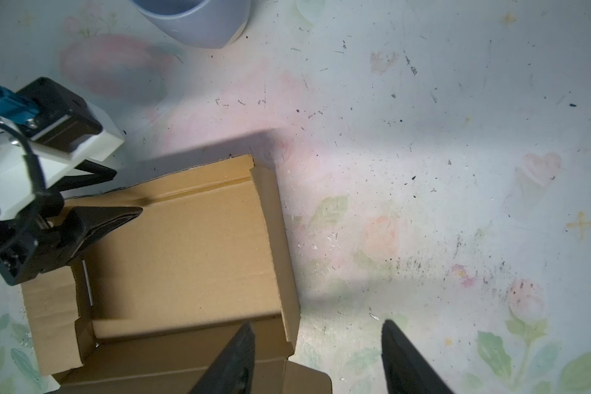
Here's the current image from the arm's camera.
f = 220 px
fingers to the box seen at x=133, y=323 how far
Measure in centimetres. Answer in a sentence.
That's about 32.1 centimeters.

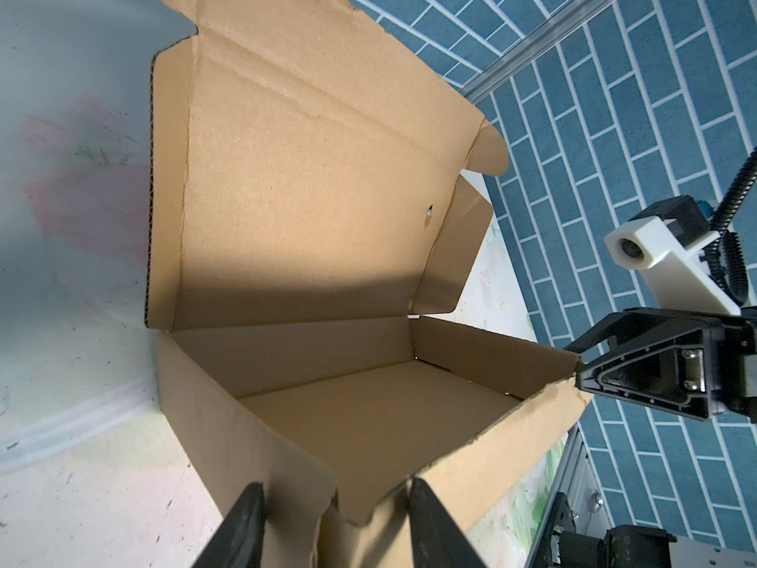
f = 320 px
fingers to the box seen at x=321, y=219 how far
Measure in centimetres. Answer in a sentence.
That's about 15.9 centimeters.

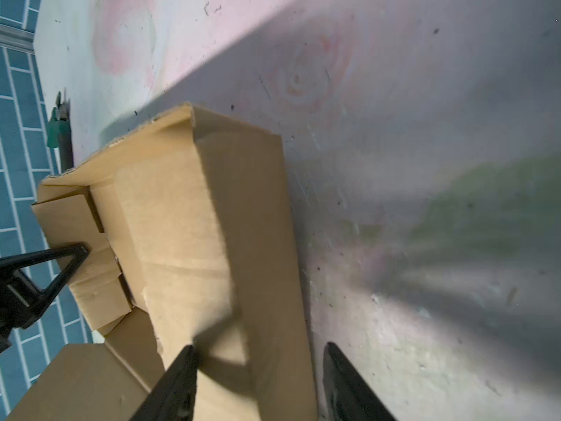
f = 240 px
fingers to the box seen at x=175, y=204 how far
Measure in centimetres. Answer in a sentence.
That's about 6.3 centimeters.

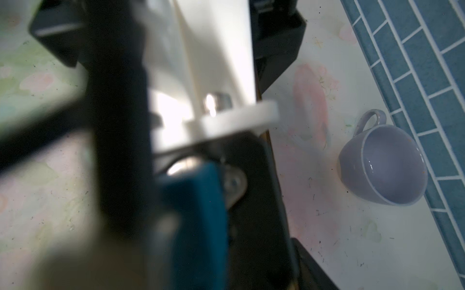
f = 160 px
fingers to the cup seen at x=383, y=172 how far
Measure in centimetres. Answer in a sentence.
That's about 34.5 centimeters.

